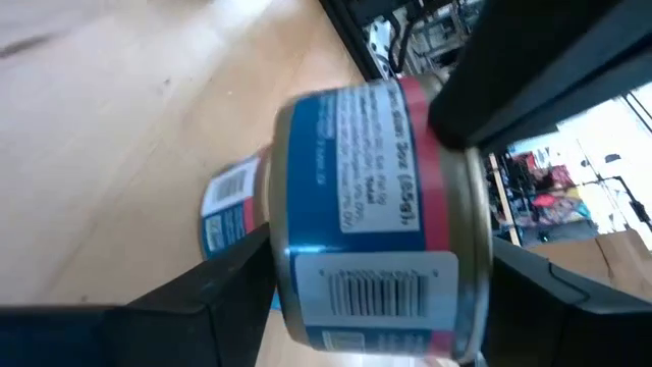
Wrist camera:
Operator: What offset, measured in the gripper's frame, separates the fingertips from the tin @ [379, 202]? In centimetres, please.
Robot: right: 0.1 cm, up: 2.6 cm and back: 3.0 cm
